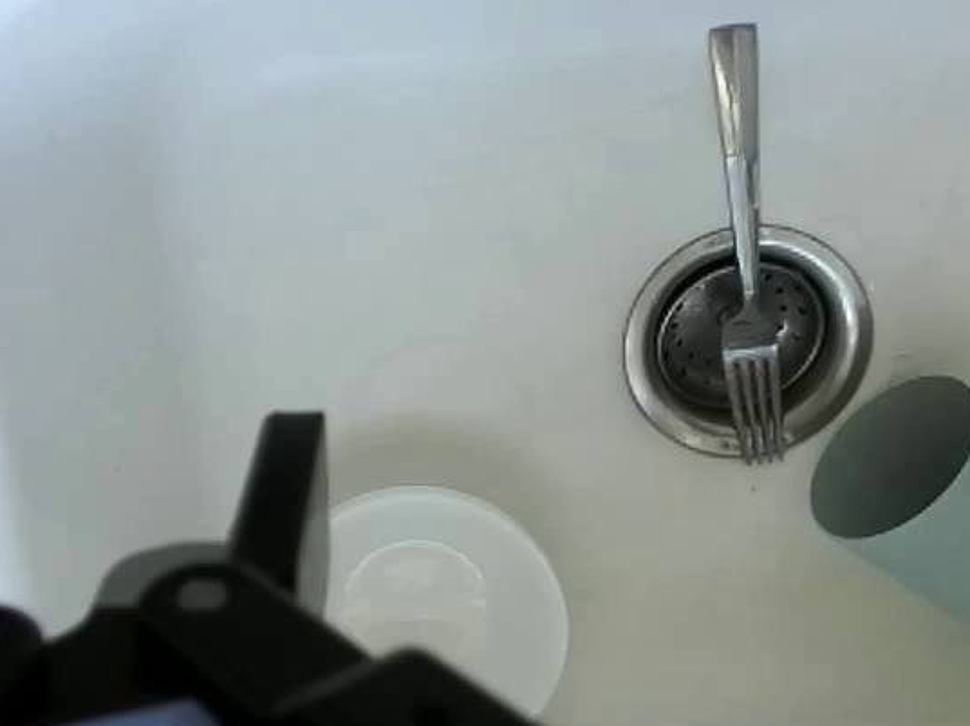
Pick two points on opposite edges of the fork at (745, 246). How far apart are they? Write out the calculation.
Physical size ~ 19.8 cm
Opposite edges: (736, 24), (755, 462)
Apparent size = sqrt((755 - 736)**2 + (462 - 24)**2) = 438 px
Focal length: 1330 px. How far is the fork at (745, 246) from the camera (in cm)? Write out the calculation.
Distance from the camera = focal length * physical size / apparent size = 1330 * 19.8 / 438 = 60.1 cm
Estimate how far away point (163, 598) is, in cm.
11.4
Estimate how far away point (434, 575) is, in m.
0.608
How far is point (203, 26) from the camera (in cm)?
53.4
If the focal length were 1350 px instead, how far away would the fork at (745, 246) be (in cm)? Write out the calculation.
Distance from the camera = focal length * physical size / apparent size = 1350 * 19.8 / 438 = 61.0 cm
